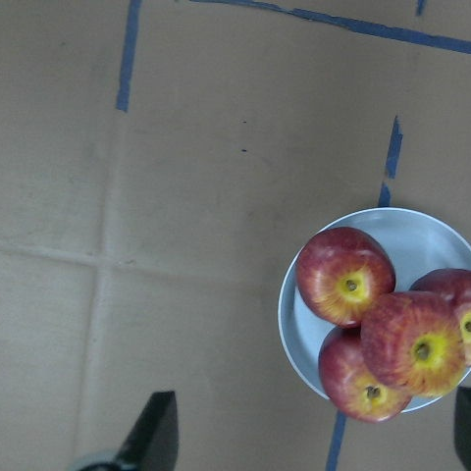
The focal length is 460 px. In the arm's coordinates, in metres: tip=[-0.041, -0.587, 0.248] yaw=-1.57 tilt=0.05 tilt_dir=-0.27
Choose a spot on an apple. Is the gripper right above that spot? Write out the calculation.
Apple: at (343, 269)
Where the gripper would land: (292, 288)
Offset right in the image ≈ 0.036 m
Offset up in the image ≈ 0.024 m
Image right, in the arm's axes = (cos(yaw), sin(yaw)) = (cos(-1.57), sin(-1.57)) = (0.001, -1.000)
Image up, in the arm's axes = (-sin(yaw), cos(yaw)) = (1.000, 0.001)
Move = offset right × image right + offset up × image up = 0.036 × (0.001, -1.000) + 0.024 × (1.000, 0.001) = (0.024, -0.036) m
Goal = tip + move = (-0.041, -0.587) + (0.024, -0.036) = (-0.017, -0.623) m
Distance to move = √(0.024² + (-0.036)²) = 0.043 m
Lined up (within 0.02 m)? 0.043 ≥ 0.02, so no
